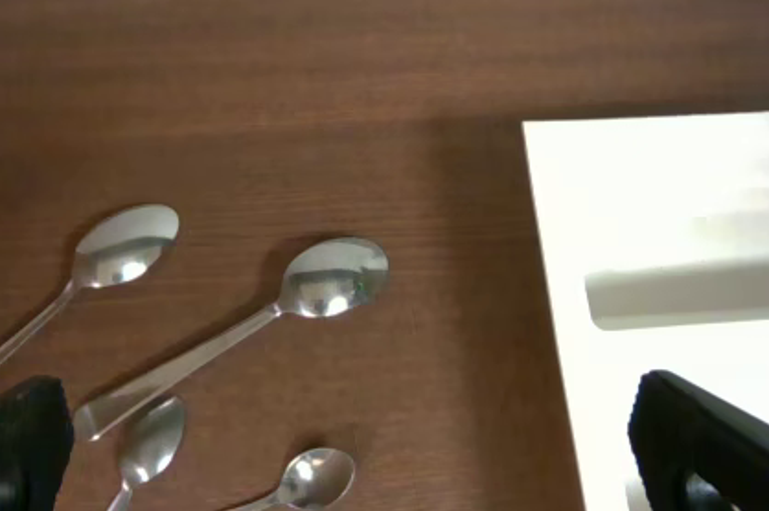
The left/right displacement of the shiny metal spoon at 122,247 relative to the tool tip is 13.3 cm left.
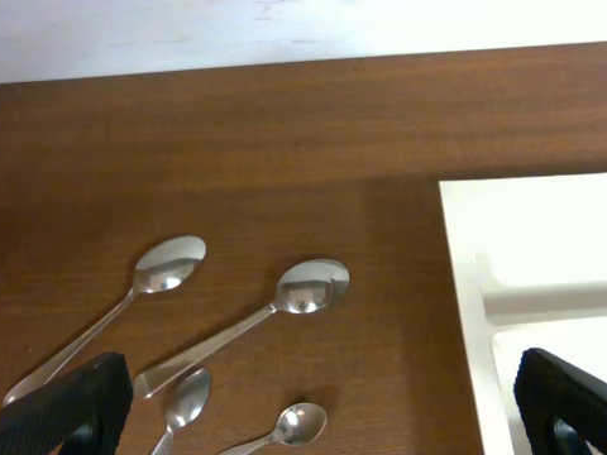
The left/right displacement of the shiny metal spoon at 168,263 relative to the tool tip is 13.2 cm left.
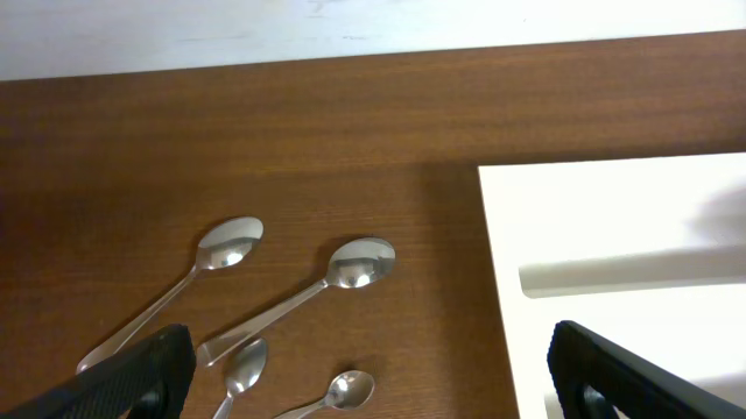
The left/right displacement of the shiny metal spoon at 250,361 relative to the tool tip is 10.1 cm left.
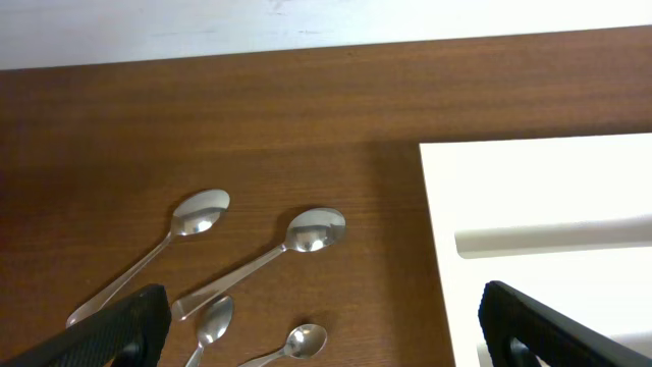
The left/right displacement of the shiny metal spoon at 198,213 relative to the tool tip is 13.3 cm left.
